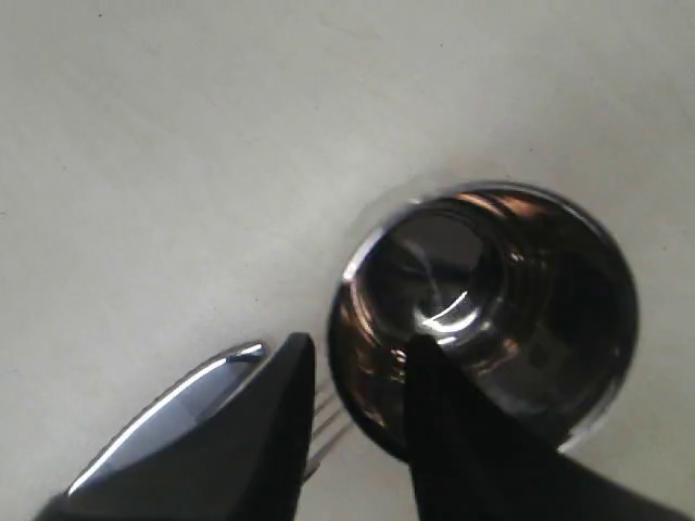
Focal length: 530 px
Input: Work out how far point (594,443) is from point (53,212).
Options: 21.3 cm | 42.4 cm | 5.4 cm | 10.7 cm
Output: 21.3 cm
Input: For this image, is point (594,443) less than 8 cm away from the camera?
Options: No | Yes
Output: No
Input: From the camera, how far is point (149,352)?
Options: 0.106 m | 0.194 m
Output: 0.194 m
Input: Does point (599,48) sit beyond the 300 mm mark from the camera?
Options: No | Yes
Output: No
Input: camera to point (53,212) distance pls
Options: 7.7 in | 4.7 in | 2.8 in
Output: 7.7 in
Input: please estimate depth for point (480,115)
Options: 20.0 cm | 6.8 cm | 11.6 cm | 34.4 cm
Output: 20.0 cm
